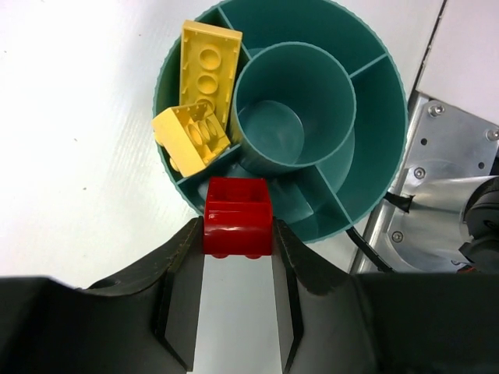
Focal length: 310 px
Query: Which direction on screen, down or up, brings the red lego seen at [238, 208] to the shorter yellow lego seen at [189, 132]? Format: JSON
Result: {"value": "up"}
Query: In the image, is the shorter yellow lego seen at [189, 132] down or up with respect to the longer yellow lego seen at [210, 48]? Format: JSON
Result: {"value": "down"}
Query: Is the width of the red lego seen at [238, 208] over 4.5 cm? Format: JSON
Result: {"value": false}
